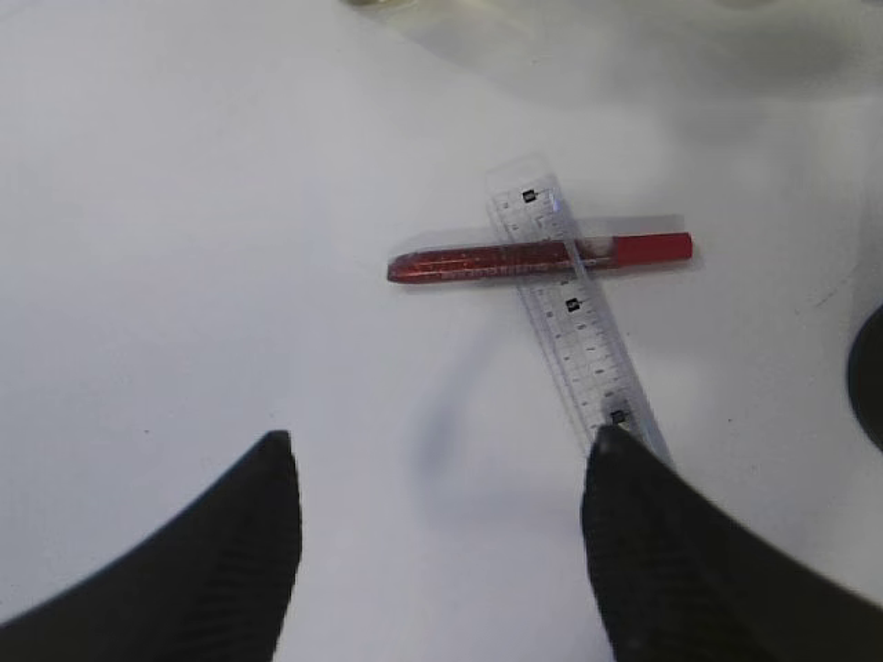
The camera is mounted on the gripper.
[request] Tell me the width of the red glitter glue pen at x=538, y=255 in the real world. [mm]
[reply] 14 mm.
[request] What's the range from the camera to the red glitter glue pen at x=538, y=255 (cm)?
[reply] 28.8 cm.
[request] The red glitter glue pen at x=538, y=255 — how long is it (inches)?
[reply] 5.1 in.
